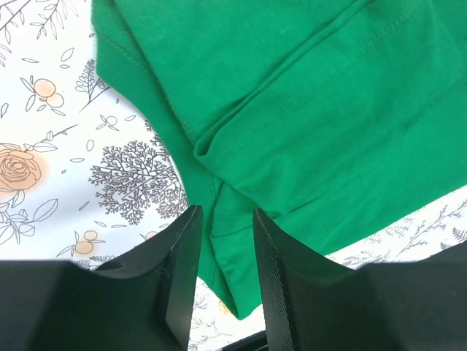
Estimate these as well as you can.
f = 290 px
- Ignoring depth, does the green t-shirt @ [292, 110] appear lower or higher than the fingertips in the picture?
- Higher.
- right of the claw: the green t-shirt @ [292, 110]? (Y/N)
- Y.
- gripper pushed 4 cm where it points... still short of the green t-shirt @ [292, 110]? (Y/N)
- Y.
